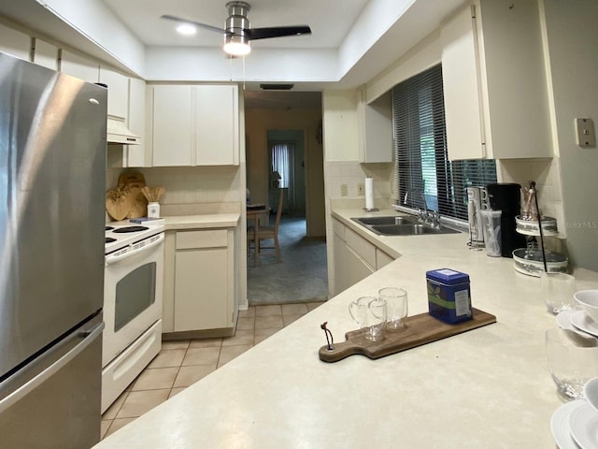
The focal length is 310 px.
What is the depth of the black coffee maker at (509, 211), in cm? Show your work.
Opposite edges: (502, 183), (509, 257)
Physical size ~ 35.5 cm
Size in pixels = sqrt((509 - 502)**2 + (257 - 183)**2) = 74 px
Distance from the camera = focal length * physical size / size in pixels = 310 * 35.5 / 74 = 148.7 cm
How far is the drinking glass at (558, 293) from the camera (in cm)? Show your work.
Opposite edges: (557, 272), (557, 314)
Physical size ~ 12.9 cm
Size in pixels = 314 - 272 = 42 px
Distance from the camera = focal length * physical size / size in pixels = 310 * 12.9 / 42 = 95.2 cm
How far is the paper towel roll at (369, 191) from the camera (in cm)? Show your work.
Opposite edges: (368, 177), (370, 210)
Physical size ~ 33.0 cm
Size in pixels = sqrt((370 - 368)**2 + (210 - 177)**2) = 33 px
Distance from the camera = focal length * physical size / size in pixels = 310 * 33.0 / 33 = 310.0 cm
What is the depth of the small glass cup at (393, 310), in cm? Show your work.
Opposite edges: (393, 286), (393, 329)
Physical size ~ 11.5 cm
Size in pixels = 329 - 286 = 43 px
Distance from the camera = focal length * physical size / size in pixels = 310 * 11.5 / 43 = 82.9 cm
